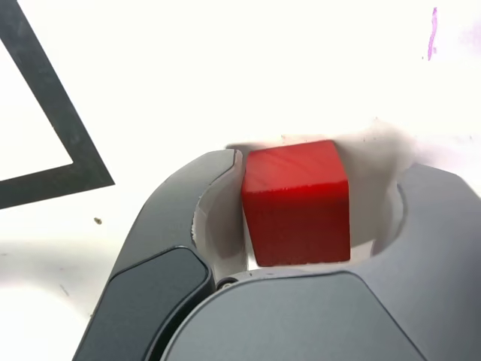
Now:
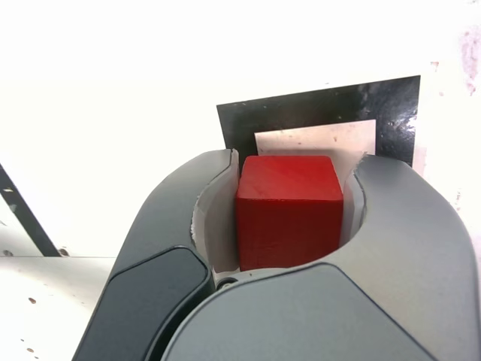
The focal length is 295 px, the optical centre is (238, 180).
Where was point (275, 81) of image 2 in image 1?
out of view
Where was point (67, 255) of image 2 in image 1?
out of view
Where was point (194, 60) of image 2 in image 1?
out of view
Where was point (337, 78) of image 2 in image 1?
out of view
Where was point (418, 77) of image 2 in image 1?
out of view
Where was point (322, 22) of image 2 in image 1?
out of view
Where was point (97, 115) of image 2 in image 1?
out of view
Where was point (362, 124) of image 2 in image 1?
out of view
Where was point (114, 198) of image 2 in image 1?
out of view
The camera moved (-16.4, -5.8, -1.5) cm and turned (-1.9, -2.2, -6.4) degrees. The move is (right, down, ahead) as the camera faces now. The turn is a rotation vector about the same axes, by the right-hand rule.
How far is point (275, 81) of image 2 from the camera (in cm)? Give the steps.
Match in image 1: out of view, so can't triangulate
Depth ≈ 14.4 cm
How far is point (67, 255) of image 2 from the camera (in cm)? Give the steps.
Match in image 1: out of view, so can't triangulate
Depth ≈ 24.9 cm
